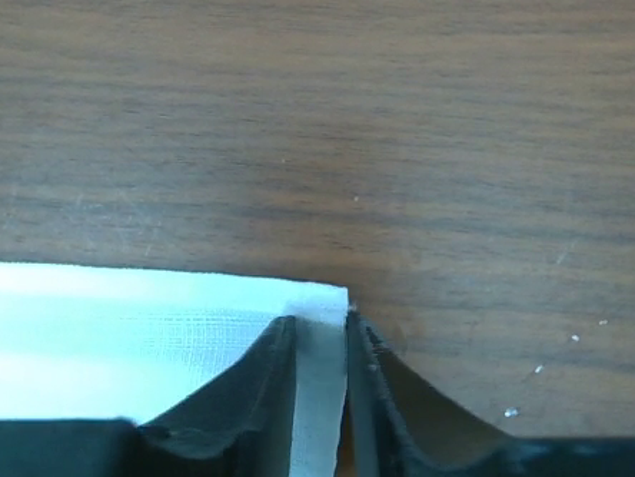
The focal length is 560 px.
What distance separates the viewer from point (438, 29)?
151 mm

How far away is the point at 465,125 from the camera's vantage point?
0.497ft

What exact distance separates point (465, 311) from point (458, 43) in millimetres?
72

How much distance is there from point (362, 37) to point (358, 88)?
13mm

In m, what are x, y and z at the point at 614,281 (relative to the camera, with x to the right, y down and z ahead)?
(0.081, 0.012, 0.151)

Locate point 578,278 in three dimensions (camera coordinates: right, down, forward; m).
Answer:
(0.071, 0.011, 0.151)

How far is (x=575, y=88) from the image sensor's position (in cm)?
15.1

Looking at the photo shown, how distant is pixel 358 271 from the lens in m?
0.153

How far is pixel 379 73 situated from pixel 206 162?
5.2 cm

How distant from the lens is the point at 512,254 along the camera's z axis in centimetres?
15.2

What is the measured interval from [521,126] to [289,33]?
0.219 feet

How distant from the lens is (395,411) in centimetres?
8.4

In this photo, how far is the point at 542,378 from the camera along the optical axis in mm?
152

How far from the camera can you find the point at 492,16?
0.151 m

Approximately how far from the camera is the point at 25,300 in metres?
0.154

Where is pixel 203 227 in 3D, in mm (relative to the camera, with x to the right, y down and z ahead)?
(-31, -3, 153)

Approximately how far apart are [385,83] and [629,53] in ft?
0.217

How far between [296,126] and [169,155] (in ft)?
0.116
